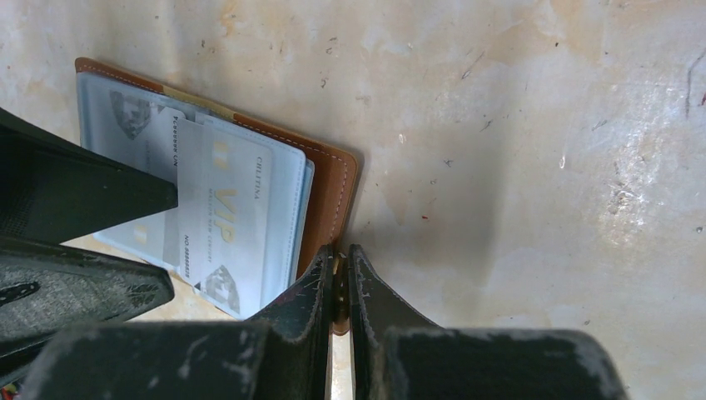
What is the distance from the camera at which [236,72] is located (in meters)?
0.151

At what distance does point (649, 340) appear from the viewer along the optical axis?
0.377ft

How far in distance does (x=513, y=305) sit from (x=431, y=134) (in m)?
0.069

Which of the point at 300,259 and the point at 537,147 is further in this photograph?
the point at 300,259

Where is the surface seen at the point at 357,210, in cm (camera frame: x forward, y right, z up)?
(14.6, 0.2, -0.3)

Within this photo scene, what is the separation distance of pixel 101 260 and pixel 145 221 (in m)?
0.086

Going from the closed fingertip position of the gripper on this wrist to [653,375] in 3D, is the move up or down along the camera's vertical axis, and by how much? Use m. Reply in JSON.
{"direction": "down", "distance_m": 0.037}

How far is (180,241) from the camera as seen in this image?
17.9cm

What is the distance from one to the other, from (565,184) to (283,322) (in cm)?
9.5

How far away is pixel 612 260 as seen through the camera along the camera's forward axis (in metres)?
0.113

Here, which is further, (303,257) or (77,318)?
(303,257)

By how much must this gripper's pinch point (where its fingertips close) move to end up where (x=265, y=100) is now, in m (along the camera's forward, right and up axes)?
(0.000, -0.033, 0.063)

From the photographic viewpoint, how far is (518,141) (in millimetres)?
114

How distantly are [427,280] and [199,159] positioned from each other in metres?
0.110

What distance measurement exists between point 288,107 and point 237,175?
0.035 m

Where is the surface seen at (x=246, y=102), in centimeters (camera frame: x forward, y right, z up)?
(15.3, -4.6, 4.3)

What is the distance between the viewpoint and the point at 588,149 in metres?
0.107

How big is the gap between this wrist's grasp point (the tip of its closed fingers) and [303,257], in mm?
20

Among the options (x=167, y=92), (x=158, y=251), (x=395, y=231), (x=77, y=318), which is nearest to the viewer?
(x=77, y=318)

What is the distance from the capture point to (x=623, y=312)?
116 millimetres

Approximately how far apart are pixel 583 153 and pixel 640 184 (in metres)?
0.018

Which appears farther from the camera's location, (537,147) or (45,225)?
(45,225)

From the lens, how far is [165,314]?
224 millimetres

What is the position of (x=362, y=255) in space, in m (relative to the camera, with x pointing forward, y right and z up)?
(0.128, 0.003, -0.019)

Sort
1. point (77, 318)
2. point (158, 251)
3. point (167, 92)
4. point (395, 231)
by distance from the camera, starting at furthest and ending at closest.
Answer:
point (158, 251)
point (167, 92)
point (395, 231)
point (77, 318)

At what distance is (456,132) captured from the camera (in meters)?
0.121

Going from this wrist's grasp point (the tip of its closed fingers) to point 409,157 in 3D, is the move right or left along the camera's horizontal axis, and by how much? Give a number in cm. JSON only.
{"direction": "right", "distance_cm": 2.4}
